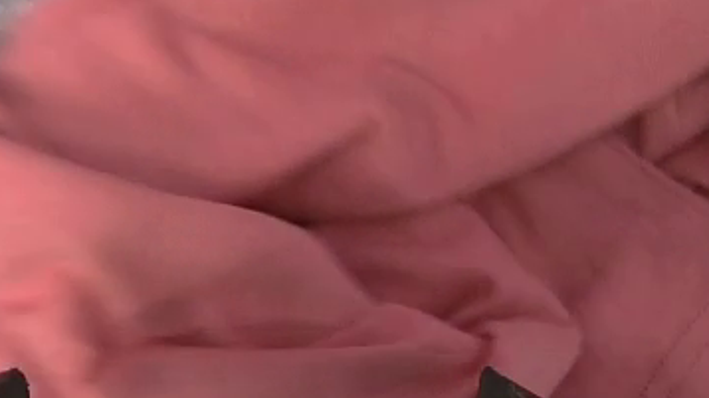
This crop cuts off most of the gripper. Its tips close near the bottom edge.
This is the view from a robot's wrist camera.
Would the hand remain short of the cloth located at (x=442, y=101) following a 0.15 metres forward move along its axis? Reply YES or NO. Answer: NO
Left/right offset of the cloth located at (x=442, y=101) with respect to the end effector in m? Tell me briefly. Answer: About 0.043 metres right, I think.
